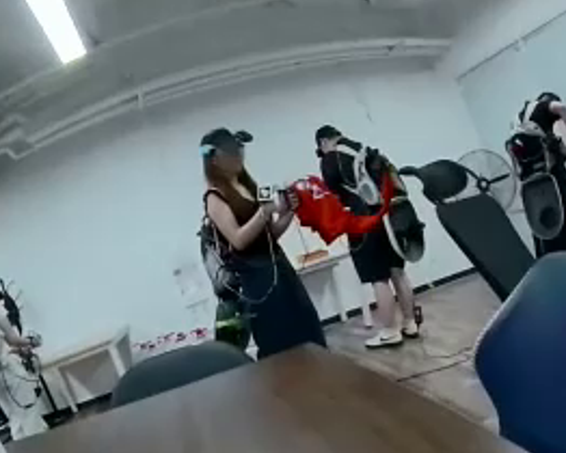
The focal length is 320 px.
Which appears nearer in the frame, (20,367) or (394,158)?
(20,367)

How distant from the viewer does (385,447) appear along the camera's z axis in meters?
0.260

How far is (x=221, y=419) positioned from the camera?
1.234ft

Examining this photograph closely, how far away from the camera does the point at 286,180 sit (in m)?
3.613

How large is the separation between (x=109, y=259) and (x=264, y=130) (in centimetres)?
205.5

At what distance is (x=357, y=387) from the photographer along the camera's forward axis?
1.312 ft

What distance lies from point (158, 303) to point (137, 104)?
1.899m

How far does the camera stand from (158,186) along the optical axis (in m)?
3.231

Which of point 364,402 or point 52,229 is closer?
point 364,402

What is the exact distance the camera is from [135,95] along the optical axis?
2.917 m

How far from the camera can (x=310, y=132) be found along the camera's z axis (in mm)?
3812

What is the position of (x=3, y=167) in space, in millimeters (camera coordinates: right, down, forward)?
(-2770, -910, 2826)

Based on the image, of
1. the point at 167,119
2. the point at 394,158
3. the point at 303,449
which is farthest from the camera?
the point at 394,158

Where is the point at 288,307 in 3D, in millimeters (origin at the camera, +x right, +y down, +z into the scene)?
(31, 318, 1358)

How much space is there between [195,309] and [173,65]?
2.440 metres

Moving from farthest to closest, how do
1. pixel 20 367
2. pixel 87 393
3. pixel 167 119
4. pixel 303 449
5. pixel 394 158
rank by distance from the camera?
pixel 394 158 > pixel 167 119 > pixel 87 393 > pixel 20 367 > pixel 303 449

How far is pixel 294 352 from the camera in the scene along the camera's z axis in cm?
60.7

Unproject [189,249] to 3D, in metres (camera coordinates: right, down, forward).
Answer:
(-0.883, 0.188, 3.177)

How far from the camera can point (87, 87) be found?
3008 millimetres

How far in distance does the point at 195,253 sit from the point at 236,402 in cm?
286.2

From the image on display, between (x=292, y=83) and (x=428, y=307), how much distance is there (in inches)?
103.32

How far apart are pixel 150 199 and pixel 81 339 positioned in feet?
5.196

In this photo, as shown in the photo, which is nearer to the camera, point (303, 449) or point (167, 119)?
point (303, 449)
